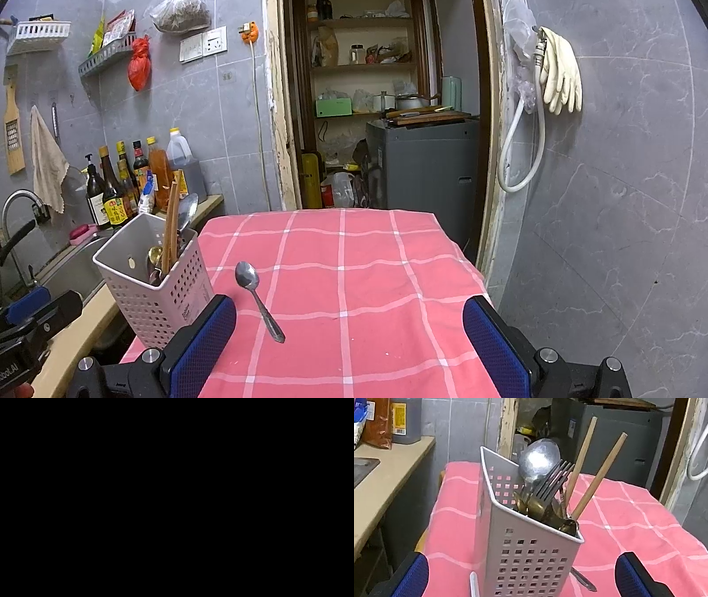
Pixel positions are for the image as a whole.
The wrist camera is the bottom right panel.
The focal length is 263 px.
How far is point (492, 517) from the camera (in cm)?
17.0
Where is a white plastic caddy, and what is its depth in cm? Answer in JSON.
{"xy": [524, 564], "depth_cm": 19.3}
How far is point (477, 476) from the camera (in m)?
0.520
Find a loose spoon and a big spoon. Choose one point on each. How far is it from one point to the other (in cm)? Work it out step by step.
Loose spoon: at (584, 580), depth: about 33.2 cm
Big spoon: at (539, 459), depth: about 27.2 cm
Gap in the image plane: about 17.0 cm
Depth gap = 33.2 - 27.2 = 6.0 cm
Straight-line distance = sqrt(gap in the image plane^2 + depth gap^2) = sqrt(17.0^2 + 6.0^2) = 18.0 cm
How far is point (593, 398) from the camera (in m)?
1.222
